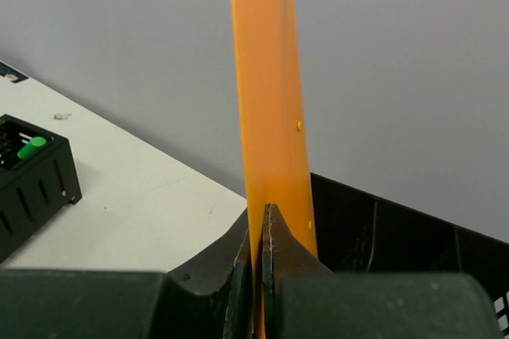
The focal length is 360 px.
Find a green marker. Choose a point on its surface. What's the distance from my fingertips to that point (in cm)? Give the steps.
Where the fingertips would meet: at (262, 212), depth: about 14.9 cm
Green marker: at (36, 142), depth: about 49.8 cm
Forward = object depth - fingertip depth = 49.8 - 14.9 = 34.9 cm
Right of the fingertips: about -33.3 cm
Down from the fingertips: about -5.9 cm
Total distance = sqrt(forward^2 + right^2 + down^2) = sqrt(34.9^2 + (-33.3)^2 + (-5.9)^2) = 48.6 cm
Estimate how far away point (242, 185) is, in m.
0.69
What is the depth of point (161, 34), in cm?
57.4
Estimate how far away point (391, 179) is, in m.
0.53
